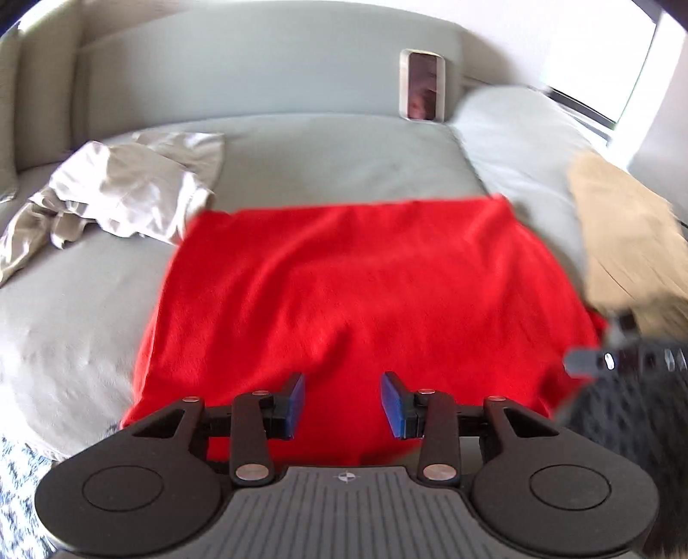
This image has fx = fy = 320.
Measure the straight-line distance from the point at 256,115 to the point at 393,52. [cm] 31.1
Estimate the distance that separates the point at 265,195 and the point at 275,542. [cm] 38.5
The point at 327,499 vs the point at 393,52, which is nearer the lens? point at 327,499
